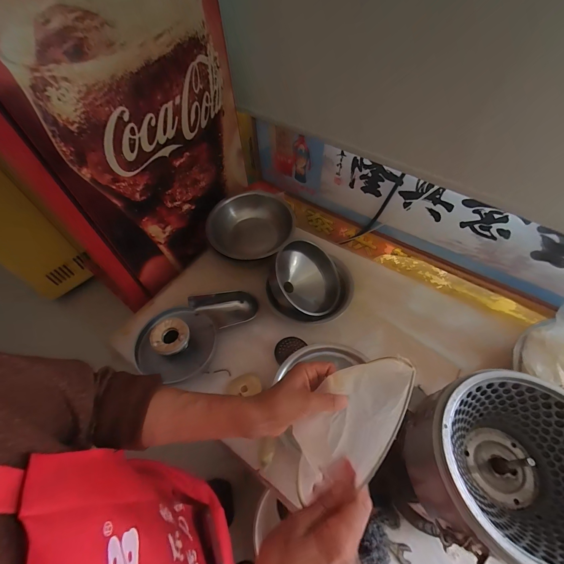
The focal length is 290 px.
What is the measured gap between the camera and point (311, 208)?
1.184 metres

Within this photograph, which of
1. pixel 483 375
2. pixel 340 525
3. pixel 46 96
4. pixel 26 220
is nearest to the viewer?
pixel 340 525

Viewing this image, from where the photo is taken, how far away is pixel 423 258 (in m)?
1.016

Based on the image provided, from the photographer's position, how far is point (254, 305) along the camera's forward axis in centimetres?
96.1

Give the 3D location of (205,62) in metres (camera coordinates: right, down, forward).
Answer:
(-0.214, -0.616, 0.803)

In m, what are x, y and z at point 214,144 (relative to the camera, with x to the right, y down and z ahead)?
(-0.223, -0.454, 0.947)

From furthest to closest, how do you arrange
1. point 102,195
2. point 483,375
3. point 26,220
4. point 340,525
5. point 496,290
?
point 26,220 → point 496,290 → point 102,195 → point 483,375 → point 340,525

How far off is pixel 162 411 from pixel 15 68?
2.228 ft

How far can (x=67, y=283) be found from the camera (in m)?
1.533

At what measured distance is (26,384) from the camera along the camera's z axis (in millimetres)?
248

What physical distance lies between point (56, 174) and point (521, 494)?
1.110 meters

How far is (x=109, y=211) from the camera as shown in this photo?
2.739 ft

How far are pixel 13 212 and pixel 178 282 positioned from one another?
95.9 centimetres

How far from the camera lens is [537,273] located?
2.665ft

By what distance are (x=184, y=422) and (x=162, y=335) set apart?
1.787ft

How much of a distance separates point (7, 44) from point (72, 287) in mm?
1304

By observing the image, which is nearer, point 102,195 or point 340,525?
point 340,525

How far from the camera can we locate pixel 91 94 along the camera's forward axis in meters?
0.627

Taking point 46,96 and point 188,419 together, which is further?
point 46,96

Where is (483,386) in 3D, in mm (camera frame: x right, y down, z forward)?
(307, 159, 436)

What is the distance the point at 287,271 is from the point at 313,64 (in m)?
0.631

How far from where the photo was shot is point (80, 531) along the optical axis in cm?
21.7
